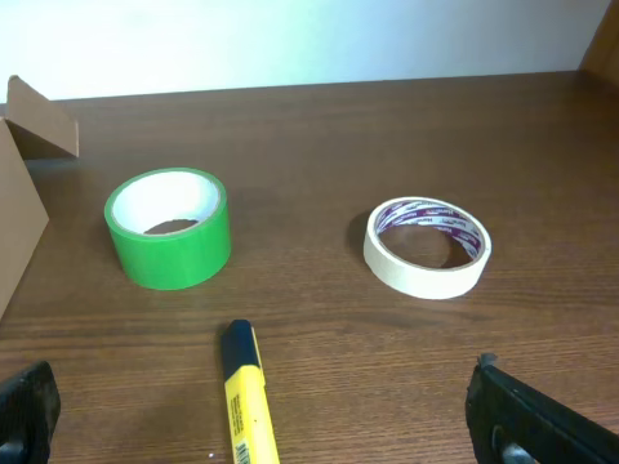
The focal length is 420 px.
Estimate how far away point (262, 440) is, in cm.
21.0
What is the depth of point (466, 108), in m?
0.530
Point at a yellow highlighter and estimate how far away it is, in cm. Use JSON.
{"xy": [248, 413], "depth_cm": 22.0}
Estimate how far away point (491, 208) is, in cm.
37.8
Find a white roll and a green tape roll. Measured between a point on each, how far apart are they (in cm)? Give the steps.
White roll: at (435, 284), depth ≈ 29.1 cm
Green tape roll: at (170, 259), depth ≈ 29.0 cm
Gap across the image ≈ 18.5 cm
Depth gap = 29.1 - 29.0 = 0.1 cm
Distance = √(gap across the image² + depth gap²) = √(18.5² + 0.1²) = 18.5 cm
